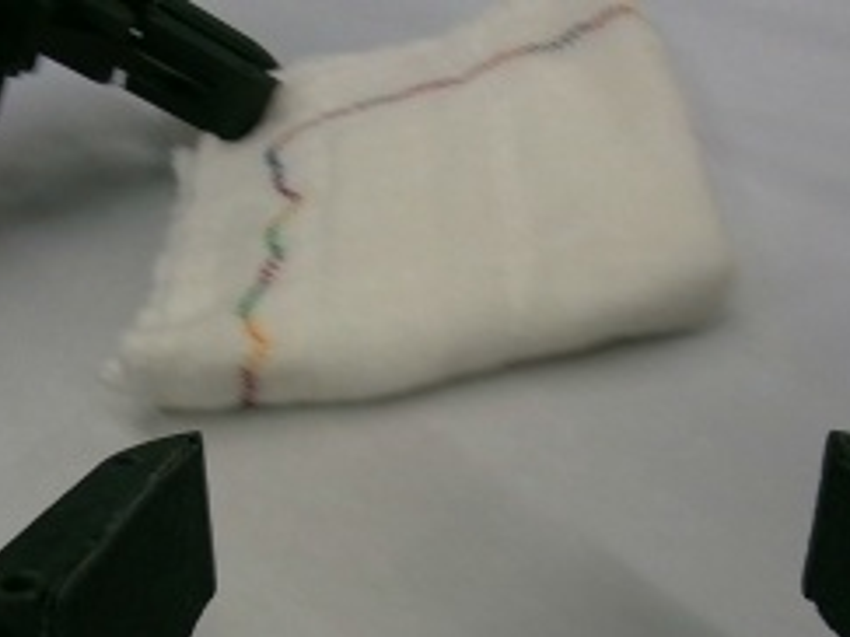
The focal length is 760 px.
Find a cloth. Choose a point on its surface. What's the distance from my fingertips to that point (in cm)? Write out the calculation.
Where the fingertips would meet: pixel (499, 463), depth ≈ 11.2 cm
Cloth: pixel (452, 222), depth ≈ 18.4 cm
Ahead = object depth − fingertip depth = 18.4 − 11.2 = 7.2 cm
Right of the fingertips ≈ -0.6 cm
Down from the fingertips ≈ -5.4 cm
Distance = √(ahead² + right² + down²) = √(7.2² + (-0.6)² + (-5.4)²) = 9.0 cm
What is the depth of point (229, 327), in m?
0.175
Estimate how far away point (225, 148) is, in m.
0.224
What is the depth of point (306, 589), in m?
0.154
